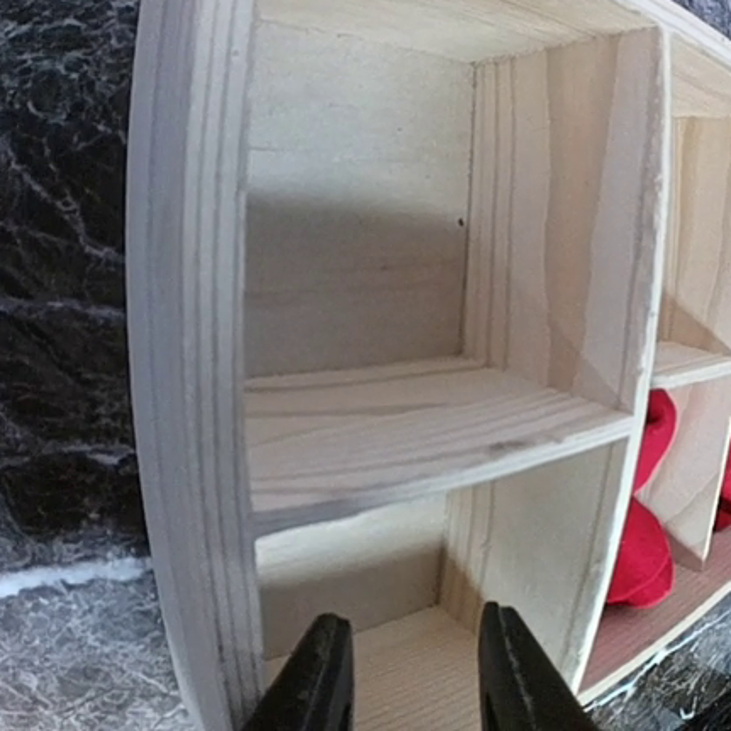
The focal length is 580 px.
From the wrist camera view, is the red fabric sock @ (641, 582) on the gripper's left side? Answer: No.
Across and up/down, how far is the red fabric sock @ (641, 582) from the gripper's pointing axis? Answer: 61 mm right; 33 mm down.
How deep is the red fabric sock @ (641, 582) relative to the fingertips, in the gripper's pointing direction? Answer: About 35 mm.
